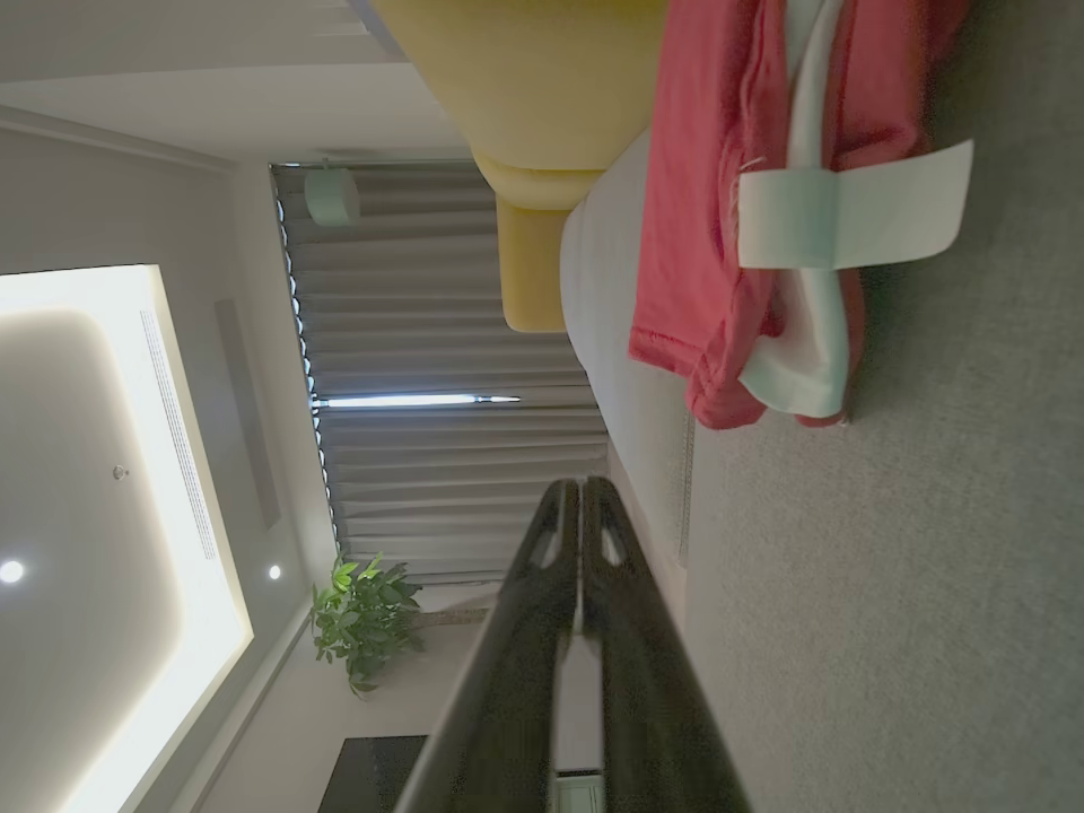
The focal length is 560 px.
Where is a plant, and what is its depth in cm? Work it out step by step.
Location: (366, 608)
Opposite edges: (363, 571), (373, 689)
Span in the image = √((373 - 363)² + (689 - 571)²) = 118 px
Real span ≈ 72.0 cm
Distance from the camera = focal length · real span / span in the image = 560 · 72.0 / 118 = 341.7 cm
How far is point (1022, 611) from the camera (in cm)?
13.0
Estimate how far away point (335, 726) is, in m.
3.088
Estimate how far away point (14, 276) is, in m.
1.913
